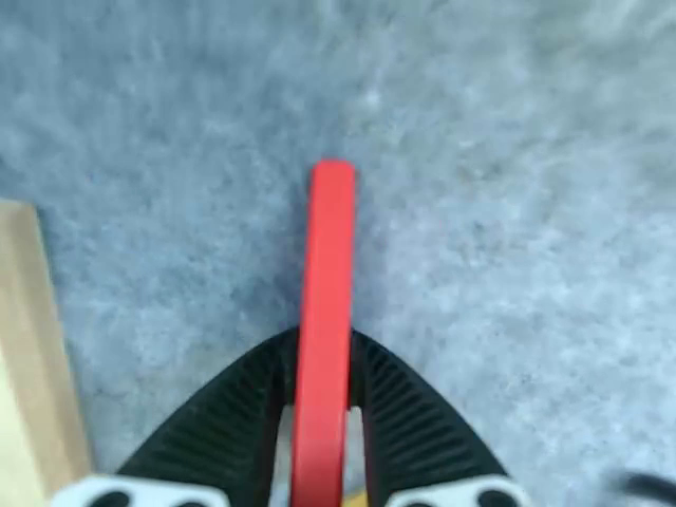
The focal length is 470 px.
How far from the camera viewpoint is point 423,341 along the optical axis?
0.117m

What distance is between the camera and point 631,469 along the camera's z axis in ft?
0.438

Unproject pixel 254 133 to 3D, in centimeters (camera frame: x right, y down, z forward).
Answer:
(-1.9, -2.4, 9.7)

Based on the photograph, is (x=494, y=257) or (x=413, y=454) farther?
(x=494, y=257)

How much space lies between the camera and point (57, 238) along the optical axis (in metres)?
0.108

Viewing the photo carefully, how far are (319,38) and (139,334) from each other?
0.081m

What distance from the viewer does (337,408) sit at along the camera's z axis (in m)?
0.093

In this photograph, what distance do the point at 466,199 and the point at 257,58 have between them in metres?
0.051

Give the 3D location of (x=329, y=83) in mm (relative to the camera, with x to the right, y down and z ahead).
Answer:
(-4, -33, 93)

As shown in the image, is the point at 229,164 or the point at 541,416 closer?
the point at 229,164

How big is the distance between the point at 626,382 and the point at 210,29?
0.126 meters

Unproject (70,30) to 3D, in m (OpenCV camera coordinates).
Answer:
(-0.053, -0.042, 0.090)

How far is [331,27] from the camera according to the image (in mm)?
89

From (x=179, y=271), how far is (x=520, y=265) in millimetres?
78

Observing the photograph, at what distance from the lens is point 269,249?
108mm

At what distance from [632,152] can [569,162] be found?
12 millimetres

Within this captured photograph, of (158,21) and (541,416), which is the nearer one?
(158,21)

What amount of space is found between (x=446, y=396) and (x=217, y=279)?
0.066 metres

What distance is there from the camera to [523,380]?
122 mm

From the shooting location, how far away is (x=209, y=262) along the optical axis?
109mm

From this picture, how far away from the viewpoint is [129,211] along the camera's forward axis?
105mm
